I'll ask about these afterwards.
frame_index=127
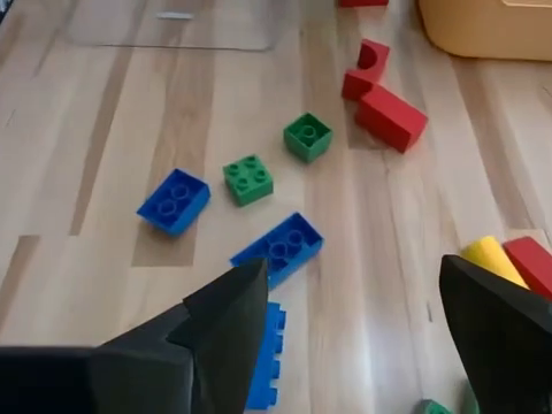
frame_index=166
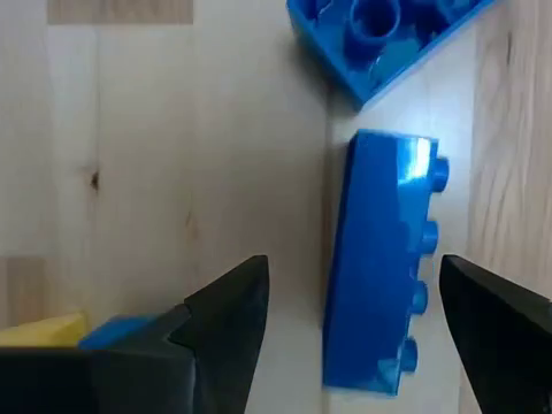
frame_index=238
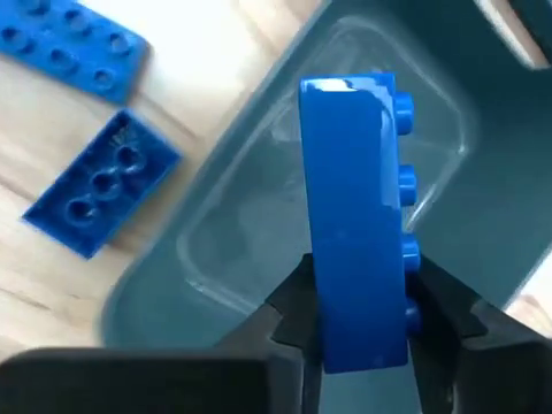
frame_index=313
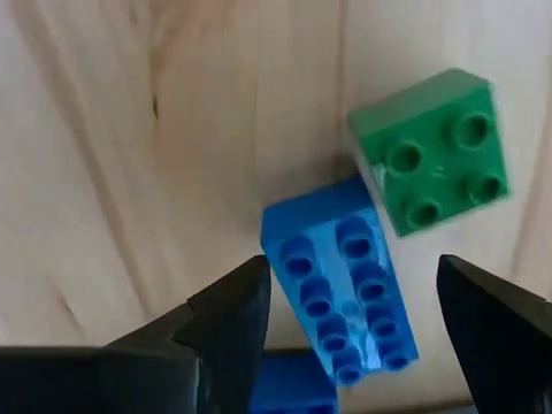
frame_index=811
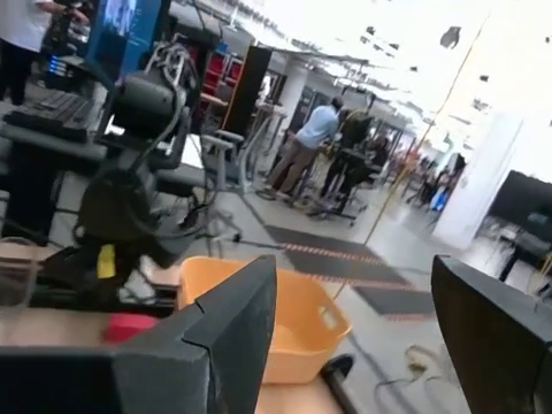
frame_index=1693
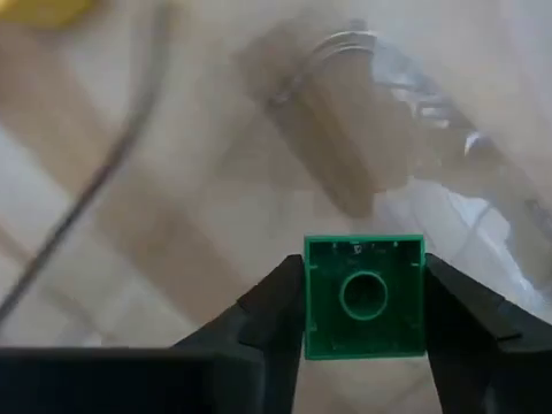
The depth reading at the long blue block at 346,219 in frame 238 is 7.6 cm.
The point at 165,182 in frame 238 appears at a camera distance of 19.6 cm.
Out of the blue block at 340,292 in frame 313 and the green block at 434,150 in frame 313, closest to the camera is the green block.
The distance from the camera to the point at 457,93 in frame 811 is 479.1 cm.
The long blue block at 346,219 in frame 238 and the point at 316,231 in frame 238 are 0.7 cm apart.
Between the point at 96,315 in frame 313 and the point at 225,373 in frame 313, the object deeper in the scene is the point at 96,315 in frame 313.
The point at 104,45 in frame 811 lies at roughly 120.0 cm from the camera.
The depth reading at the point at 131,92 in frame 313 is 9.8 cm.
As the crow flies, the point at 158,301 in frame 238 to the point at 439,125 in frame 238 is 19.1 cm.
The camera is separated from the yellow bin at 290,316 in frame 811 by 74.1 cm.
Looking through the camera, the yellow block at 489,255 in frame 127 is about 26.6 cm away.
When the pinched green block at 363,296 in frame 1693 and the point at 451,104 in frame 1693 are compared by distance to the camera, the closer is the pinched green block at 363,296 in frame 1693.
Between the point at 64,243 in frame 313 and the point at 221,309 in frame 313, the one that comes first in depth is the point at 221,309 in frame 313.
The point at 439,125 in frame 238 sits 21.4 cm from the camera.
